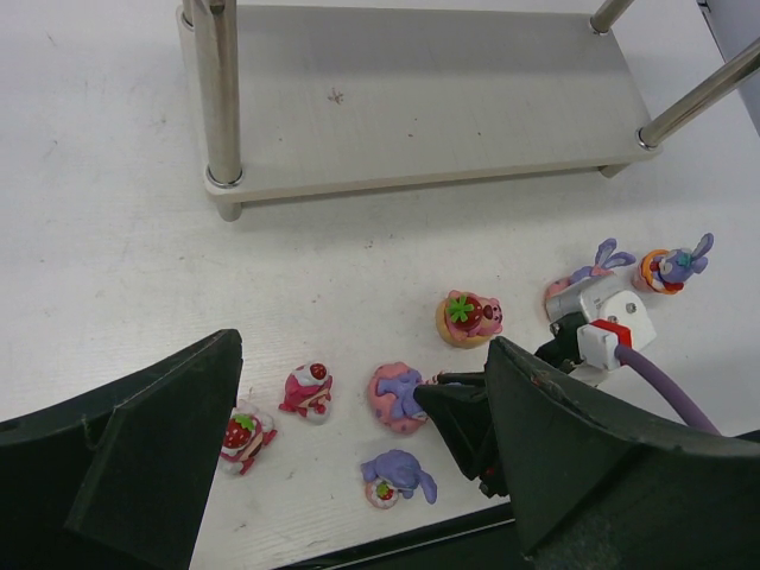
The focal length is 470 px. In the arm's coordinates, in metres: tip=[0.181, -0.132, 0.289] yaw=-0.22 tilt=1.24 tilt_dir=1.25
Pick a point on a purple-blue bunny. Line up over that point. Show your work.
Purple-blue bunny: at (397, 466)
Spot straight below the gripper: (292, 411)
Gap right in the image ~ 0.084 m
Gap up in the image ~ -0.042 m
Image right, in the arm's axes = (cos(yaw), sin(yaw)) = (cos(-0.22), sin(-0.22)) = (0.976, -0.218)
Image up, in the arm's axes = (-sin(yaw), cos(yaw)) = (0.218, 0.976)
Move = gap right * image right + gap up * image up = 0.084 * (0.976, -0.218) + (-0.042) * (0.218, 0.976) = (0.073, -0.059) m
Goal = tip + move = (0.181, -0.132) + (0.073, -0.059) = (0.254, -0.191) m
Length of the move = sqrt(0.073**2 + (-0.059)**2) = 0.094 m
Already lined up (within 0.02 m)? 0.094 >= 0.02, so no
